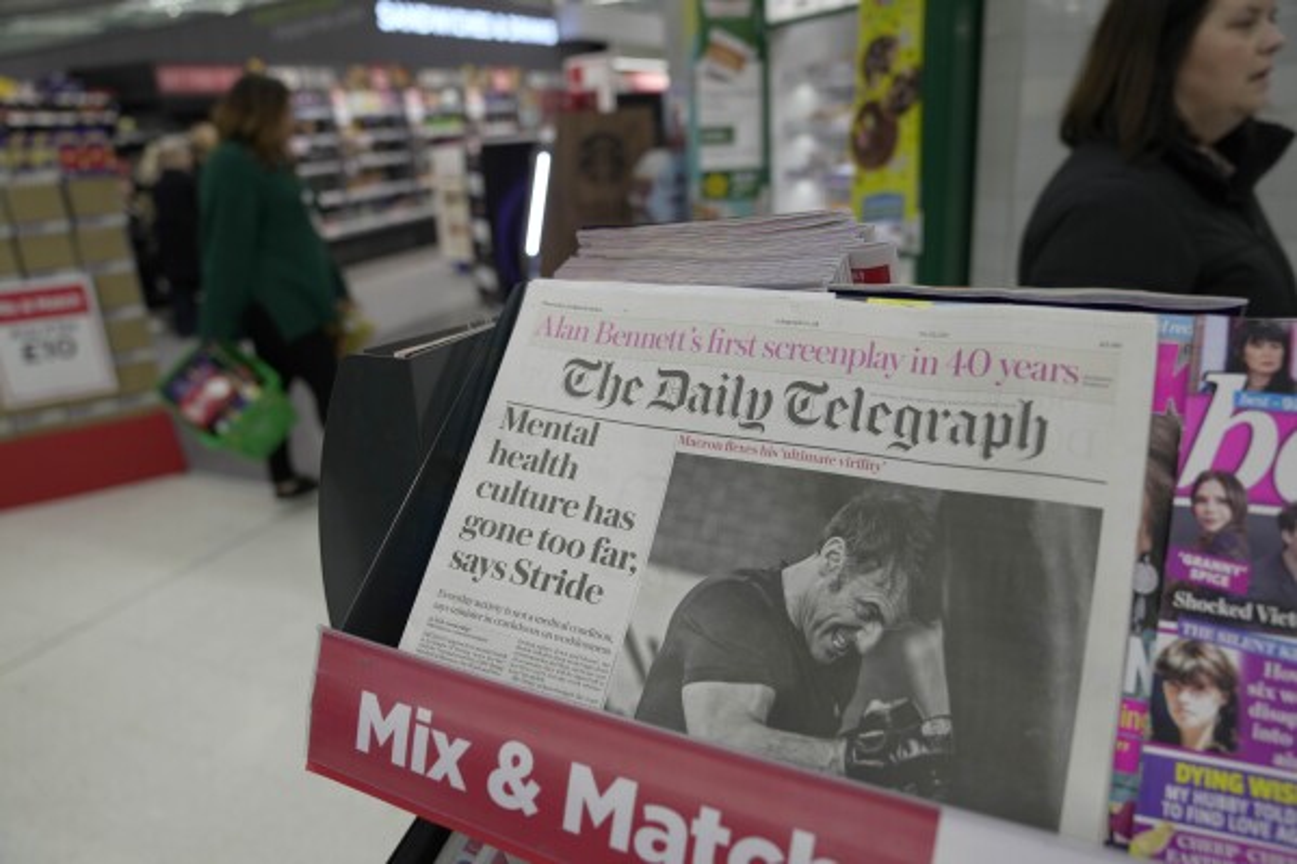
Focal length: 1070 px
Looking at this photo, is the newspaper stack near (x=737, y=254) farther from the camera than the shopper near (x=265, y=252)? Reply YES or NO. NO.
Looking at this photo, is the shopping basket farther from the camera than point (x=921, y=527)? Reply YES or NO. YES.
Looking at this photo, is point (x=629, y=499) farther from the camera than point (x=1285, y=486)? Reply YES or NO. YES.
Point (x=949, y=535) — depth in millimeters? 816
